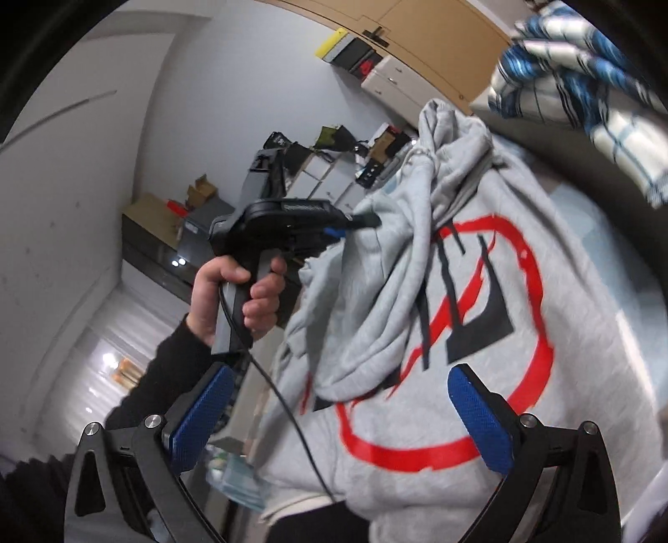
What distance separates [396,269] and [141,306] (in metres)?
3.506

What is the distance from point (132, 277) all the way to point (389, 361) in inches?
136.10

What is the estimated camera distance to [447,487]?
0.113m

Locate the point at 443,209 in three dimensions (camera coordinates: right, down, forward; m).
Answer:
(0.116, -0.092, 0.268)

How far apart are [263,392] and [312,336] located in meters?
0.318

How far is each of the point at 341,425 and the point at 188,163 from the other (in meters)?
2.463

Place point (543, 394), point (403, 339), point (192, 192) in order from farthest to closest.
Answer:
point (192, 192) > point (403, 339) > point (543, 394)

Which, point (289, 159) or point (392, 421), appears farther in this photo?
point (289, 159)

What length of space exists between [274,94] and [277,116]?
18.4cm

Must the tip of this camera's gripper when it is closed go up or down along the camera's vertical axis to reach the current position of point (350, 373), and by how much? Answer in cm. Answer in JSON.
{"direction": "down", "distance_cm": 4.9}

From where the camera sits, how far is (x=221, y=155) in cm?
177.7

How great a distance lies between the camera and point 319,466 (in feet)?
0.742

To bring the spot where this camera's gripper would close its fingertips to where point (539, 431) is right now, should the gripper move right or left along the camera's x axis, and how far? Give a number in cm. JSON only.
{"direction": "right", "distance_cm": 5.9}

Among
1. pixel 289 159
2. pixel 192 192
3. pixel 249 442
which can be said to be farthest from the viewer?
pixel 192 192

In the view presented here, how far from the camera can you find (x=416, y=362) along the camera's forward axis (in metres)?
0.206

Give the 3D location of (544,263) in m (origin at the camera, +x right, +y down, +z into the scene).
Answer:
(0.138, -0.018, 0.135)

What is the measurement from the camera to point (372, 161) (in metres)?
1.200

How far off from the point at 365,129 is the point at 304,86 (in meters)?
0.552

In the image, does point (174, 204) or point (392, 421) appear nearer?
point (392, 421)

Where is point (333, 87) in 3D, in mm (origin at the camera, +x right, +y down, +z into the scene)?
(-54, -1386, 1370)

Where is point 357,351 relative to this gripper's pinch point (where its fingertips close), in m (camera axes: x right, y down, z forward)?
(0.015, 0.025, 0.122)

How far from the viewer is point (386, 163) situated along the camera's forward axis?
118.4 centimetres

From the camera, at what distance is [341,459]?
207mm

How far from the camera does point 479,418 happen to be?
0.245ft

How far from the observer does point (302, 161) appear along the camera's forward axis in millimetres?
1461

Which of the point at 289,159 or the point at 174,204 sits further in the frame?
the point at 174,204

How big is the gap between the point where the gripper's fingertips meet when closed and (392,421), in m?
0.102
